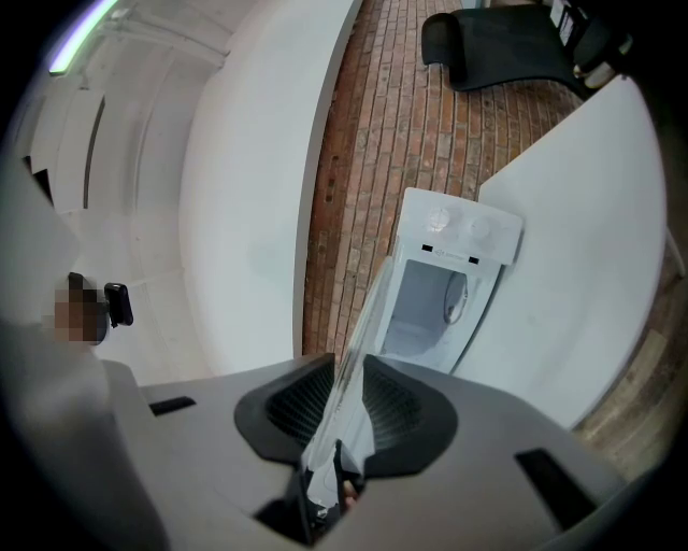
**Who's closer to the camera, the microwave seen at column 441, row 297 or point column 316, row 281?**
microwave seen at column 441, row 297

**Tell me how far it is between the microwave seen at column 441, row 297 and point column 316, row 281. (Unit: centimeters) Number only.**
60.0

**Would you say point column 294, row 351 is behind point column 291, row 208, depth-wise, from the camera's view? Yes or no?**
yes

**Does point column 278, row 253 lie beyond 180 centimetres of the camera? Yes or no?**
no

